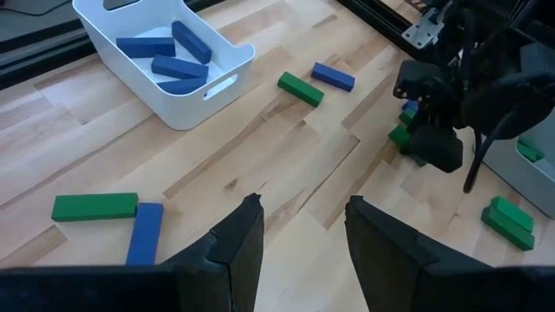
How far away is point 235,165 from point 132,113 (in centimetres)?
15.1

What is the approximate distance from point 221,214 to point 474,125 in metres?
0.286

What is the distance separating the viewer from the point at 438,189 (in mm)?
434

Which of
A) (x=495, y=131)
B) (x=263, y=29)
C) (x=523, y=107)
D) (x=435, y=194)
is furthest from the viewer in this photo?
(x=263, y=29)

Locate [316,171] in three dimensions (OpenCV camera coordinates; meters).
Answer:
(0.052, 0.017, 0.394)

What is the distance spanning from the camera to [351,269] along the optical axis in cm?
33.9

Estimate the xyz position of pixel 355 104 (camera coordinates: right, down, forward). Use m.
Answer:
(0.127, -0.092, 0.476)

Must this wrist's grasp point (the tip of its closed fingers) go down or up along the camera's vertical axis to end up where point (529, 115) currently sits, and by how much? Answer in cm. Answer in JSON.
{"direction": "up", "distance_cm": 5.8}

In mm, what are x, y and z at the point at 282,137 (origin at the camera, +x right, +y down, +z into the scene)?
(3, -31, 407)

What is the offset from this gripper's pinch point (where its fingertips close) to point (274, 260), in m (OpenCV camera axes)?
(-0.016, 0.098, 0.212)

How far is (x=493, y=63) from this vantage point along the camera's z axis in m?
0.269

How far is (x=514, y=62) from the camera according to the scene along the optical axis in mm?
252

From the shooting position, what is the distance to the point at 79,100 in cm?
35.4

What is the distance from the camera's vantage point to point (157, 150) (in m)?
0.349

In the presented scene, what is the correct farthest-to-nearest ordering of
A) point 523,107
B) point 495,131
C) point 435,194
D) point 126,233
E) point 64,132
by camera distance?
point 435,194 > point 64,132 > point 126,233 > point 495,131 > point 523,107

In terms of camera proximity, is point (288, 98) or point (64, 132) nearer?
point (64, 132)

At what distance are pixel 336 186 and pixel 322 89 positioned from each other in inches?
6.95

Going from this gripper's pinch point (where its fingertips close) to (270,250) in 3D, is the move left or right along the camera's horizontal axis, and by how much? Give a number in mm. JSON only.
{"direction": "left", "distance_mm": 22}

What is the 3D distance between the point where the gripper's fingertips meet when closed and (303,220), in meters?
0.252

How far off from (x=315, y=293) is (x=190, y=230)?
157 millimetres

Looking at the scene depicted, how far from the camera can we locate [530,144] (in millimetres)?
508

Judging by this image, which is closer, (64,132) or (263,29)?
(64,132)

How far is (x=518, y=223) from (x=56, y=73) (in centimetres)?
68.8

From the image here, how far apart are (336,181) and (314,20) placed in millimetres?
353

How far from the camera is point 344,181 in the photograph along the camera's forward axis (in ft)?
1.304

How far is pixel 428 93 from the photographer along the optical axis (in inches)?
13.51

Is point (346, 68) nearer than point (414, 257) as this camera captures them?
No
